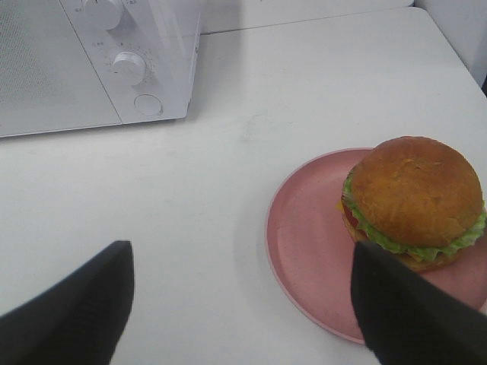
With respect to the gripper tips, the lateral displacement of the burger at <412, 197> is 13.7 cm to the right.
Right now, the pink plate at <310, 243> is 27.9 cm from the gripper tips.
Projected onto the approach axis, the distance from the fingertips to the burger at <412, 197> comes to 17.1 cm.
